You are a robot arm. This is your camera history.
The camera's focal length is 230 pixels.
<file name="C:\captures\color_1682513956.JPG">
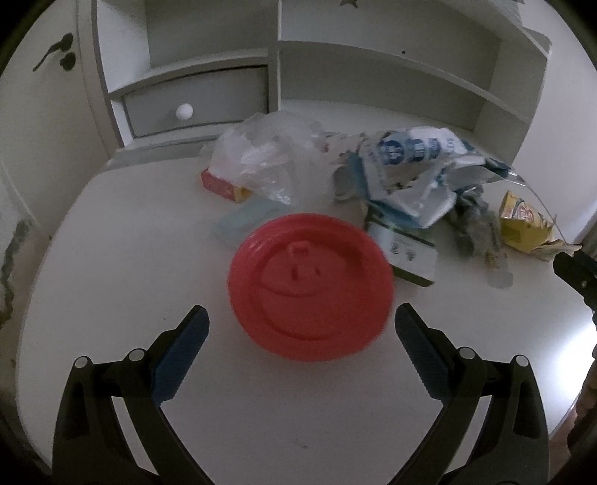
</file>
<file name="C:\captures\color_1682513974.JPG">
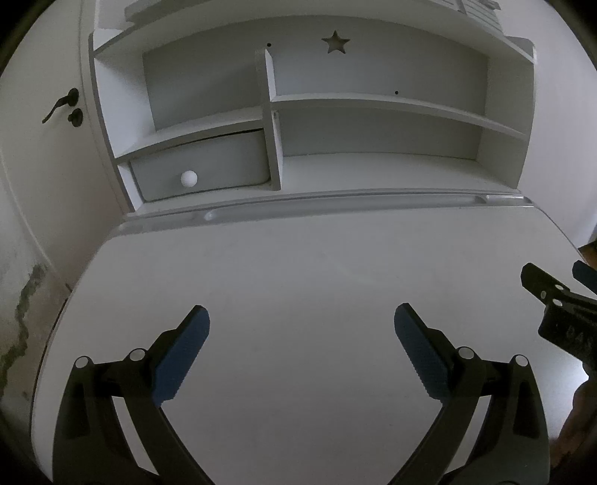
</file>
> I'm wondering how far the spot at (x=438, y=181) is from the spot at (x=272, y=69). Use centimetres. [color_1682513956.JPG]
roughly 23.8 cm
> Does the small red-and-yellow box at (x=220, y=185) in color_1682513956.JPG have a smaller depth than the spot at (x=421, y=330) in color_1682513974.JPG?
no
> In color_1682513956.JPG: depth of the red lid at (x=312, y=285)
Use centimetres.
roughly 15.8 cm
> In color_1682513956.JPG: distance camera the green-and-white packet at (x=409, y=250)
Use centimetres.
roughly 17.0 cm
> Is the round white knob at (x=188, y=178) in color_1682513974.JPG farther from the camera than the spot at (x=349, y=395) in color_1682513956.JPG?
yes
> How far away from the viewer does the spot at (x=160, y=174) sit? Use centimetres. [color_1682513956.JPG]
roughly 23.4 cm
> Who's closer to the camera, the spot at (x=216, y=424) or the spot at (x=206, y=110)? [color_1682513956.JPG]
the spot at (x=216, y=424)
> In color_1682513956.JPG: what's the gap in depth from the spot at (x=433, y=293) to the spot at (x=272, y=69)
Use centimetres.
roughly 5.4 cm
